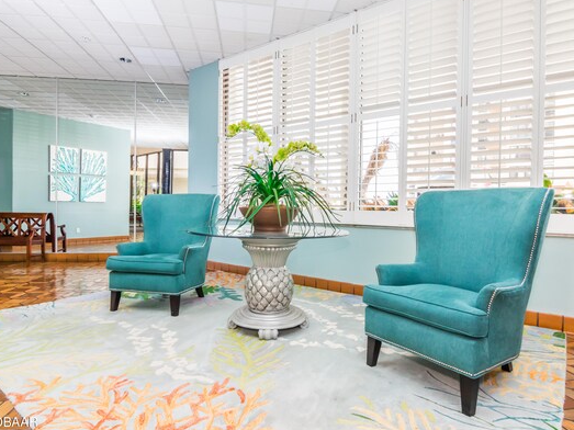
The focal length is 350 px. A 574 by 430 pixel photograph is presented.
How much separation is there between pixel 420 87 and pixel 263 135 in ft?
5.11

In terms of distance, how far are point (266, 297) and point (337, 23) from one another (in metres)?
2.90

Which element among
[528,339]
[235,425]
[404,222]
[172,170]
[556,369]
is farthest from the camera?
[172,170]

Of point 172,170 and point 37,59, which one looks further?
point 172,170

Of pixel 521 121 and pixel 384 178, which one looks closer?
pixel 521 121

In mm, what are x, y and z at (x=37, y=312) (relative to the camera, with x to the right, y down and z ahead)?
(-1966, 767, 2837)

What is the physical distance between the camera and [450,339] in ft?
4.78

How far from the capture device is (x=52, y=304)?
3.07m

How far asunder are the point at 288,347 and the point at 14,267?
4.76 m

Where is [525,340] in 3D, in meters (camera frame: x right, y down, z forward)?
(1.57, 0.83, 2.22)

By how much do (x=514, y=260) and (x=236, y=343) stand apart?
5.32 feet

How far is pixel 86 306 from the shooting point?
2.99m

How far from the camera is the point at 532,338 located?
88.9 inches

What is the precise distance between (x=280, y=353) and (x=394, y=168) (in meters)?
1.94

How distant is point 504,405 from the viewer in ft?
4.89

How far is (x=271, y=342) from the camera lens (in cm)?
220

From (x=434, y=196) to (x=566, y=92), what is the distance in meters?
1.31

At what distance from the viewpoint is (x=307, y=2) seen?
3.31 m

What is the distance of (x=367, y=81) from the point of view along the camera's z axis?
3.30m

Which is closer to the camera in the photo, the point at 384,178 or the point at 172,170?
the point at 384,178

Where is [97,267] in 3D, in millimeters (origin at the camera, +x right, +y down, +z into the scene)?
(-2729, 748, 5122)

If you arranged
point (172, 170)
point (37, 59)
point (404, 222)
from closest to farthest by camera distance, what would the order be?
point (404, 222)
point (37, 59)
point (172, 170)

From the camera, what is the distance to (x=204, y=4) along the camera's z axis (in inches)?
134
